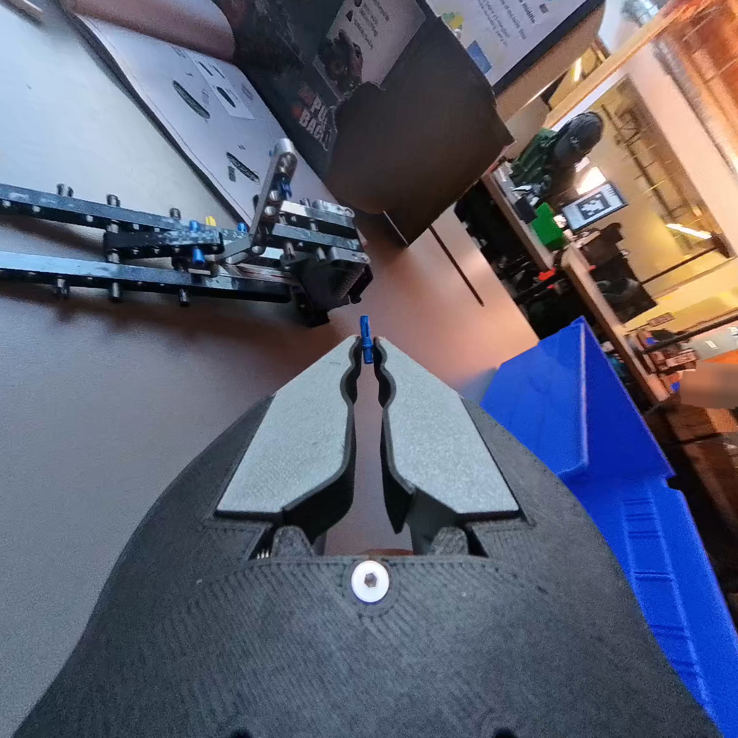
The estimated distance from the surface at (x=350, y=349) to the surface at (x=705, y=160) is 286 inches.
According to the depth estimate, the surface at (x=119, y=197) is 6 inches from the camera.
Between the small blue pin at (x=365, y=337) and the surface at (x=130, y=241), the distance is 4 inches.
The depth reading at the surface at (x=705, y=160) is 178 inches.
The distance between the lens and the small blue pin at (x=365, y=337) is 5 inches.
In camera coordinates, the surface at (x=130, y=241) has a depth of 5 inches.
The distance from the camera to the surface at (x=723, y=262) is 193 inches.
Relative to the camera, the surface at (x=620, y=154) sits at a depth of 187 inches.
